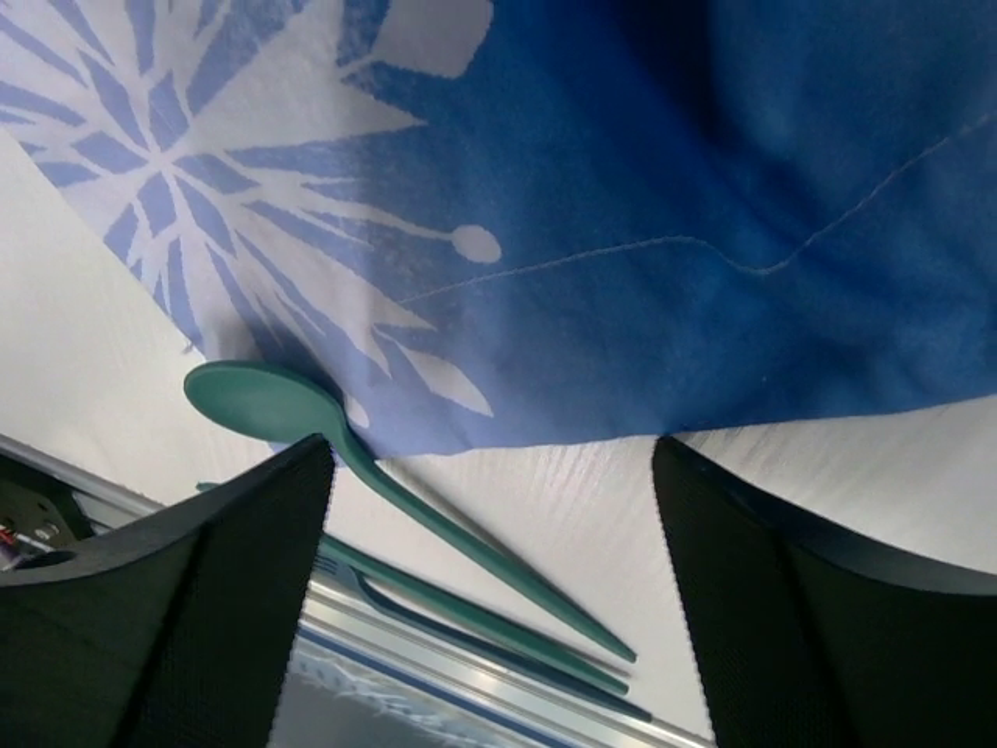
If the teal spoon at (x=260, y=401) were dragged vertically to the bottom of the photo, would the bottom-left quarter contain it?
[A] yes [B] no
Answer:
A
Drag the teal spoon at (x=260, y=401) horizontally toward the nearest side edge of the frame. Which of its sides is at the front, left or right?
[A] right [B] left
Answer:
B
